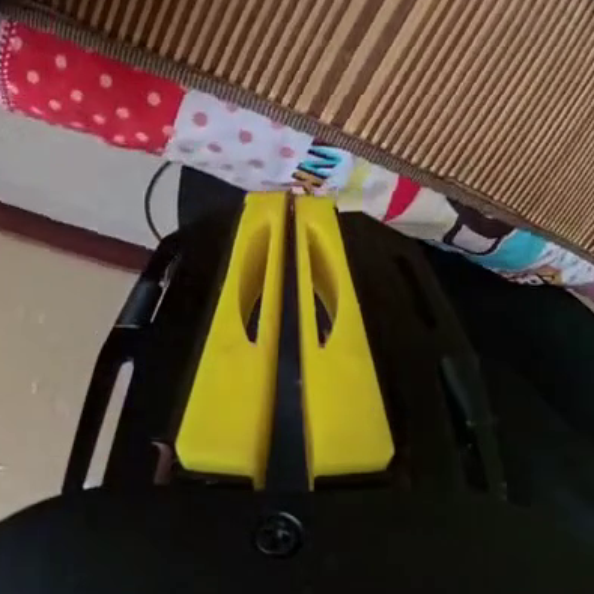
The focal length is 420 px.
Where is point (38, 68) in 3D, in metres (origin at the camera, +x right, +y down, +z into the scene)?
(-0.172, -0.140, 0.217)

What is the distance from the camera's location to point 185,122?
0.854 feet

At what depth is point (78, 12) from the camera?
19.5cm

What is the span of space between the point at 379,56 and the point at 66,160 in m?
1.054

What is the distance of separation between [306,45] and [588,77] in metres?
0.243

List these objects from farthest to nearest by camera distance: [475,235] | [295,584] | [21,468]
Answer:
[21,468]
[475,235]
[295,584]

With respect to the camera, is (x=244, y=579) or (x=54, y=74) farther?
(x=54, y=74)

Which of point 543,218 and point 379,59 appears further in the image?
point 543,218

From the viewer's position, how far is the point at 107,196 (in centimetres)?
113.0

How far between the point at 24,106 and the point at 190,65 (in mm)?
134

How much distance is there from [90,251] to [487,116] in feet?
3.928

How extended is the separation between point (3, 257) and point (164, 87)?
42.58 inches

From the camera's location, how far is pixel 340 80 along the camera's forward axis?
0.251 metres

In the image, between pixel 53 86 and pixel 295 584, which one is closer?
pixel 295 584

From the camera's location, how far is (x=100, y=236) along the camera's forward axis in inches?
49.00

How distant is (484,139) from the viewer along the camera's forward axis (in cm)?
29.8

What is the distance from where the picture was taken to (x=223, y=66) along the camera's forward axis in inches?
9.20

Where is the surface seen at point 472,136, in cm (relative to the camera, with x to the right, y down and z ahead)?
(13.9, -12.1, 29.7)

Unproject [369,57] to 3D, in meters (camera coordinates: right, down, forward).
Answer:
(0.048, -0.153, 0.242)

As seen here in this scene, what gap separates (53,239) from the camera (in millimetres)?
1146

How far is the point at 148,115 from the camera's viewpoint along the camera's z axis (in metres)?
0.254

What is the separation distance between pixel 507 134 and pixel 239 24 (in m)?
0.227

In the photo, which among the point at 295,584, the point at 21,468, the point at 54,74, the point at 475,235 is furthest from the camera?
the point at 21,468
